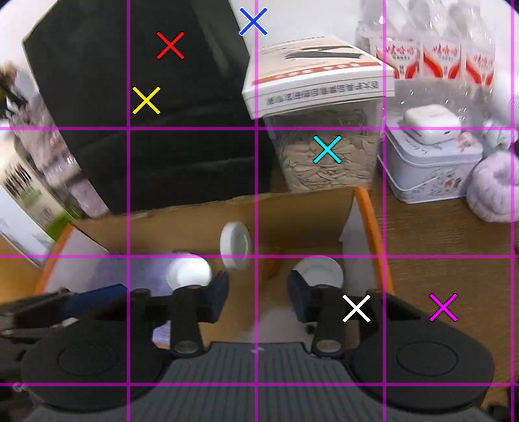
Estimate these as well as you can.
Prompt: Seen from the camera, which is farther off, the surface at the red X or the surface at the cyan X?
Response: The surface at the cyan X.

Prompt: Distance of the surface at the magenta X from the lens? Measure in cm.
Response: 14.6 centimeters.

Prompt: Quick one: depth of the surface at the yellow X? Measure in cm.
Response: 19.6 centimeters.

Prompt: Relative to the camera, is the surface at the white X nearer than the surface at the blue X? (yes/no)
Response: Yes.

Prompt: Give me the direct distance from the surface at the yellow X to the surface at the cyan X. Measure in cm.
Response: 18.0 centimeters.

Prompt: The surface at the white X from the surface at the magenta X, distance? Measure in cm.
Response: 13.8 centimeters.

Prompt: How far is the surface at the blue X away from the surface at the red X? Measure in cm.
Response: 12.4 centimeters.

